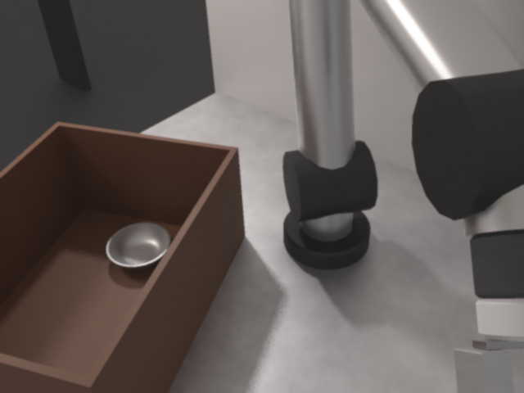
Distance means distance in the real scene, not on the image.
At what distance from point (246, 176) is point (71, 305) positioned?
1.270 feet

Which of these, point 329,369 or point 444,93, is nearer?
point 444,93

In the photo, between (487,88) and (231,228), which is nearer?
(487,88)

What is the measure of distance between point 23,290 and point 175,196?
0.262 metres

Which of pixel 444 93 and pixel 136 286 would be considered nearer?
pixel 444 93

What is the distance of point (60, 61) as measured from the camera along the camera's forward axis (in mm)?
2749

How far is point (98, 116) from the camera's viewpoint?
254.2 cm

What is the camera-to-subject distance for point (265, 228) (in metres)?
0.917

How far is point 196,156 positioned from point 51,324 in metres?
0.308

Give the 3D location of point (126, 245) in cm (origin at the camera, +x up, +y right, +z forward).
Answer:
(-7.7, -21.3, 88.5)

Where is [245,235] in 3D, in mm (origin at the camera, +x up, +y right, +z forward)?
(-63, -27, 904)

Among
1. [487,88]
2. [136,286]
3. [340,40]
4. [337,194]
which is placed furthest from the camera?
[136,286]

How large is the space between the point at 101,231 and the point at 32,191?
136 mm

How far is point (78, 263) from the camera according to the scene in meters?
0.868

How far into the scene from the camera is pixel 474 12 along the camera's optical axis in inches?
17.31

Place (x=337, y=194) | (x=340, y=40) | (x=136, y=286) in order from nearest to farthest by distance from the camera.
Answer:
(x=340, y=40) → (x=337, y=194) → (x=136, y=286)

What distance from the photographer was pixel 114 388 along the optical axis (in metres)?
0.549

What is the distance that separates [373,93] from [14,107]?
84.53 inches

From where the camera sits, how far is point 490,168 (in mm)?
363

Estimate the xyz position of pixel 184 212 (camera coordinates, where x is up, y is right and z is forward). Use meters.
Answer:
(-0.026, -0.124, 0.902)

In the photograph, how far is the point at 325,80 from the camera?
28.24 inches

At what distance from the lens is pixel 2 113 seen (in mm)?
2602

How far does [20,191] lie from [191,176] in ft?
0.807
